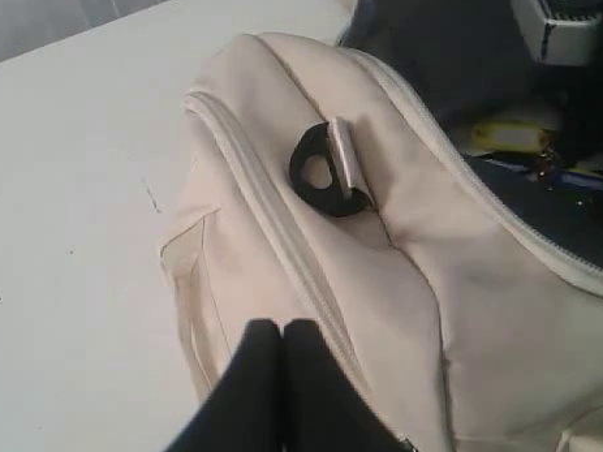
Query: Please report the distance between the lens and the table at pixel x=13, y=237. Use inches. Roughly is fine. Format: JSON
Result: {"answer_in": 19}
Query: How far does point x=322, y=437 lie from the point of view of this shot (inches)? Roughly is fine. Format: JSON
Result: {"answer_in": 3}
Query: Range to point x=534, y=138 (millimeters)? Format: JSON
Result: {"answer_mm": 386}
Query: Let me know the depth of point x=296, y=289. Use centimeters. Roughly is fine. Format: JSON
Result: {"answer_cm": 23}
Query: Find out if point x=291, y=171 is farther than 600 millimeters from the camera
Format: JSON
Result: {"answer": false}
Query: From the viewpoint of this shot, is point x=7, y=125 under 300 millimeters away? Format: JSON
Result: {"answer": false}
